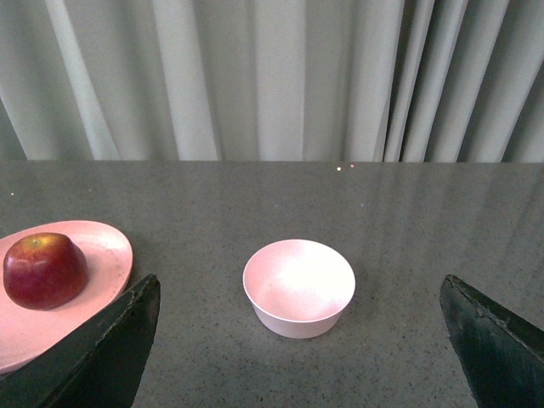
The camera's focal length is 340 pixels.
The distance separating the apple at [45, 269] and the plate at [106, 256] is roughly 10.0 cm.
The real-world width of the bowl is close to 12.5 cm.
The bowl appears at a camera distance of 42.6 cm.
